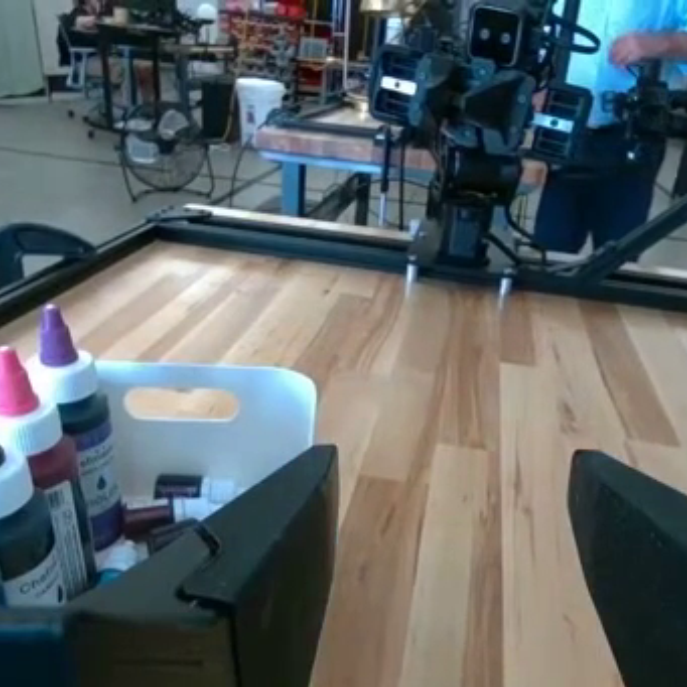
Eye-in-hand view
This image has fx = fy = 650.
Lateral offset, tool tip to the small purple bottle at pixel [65, 373]? Roughly is fine. Tell me briefly.
0.16 meters left or so.
Robot self-check: advance 0.066 meters in gripper direction; still short of the small purple bottle at pixel [65, 373]?
yes
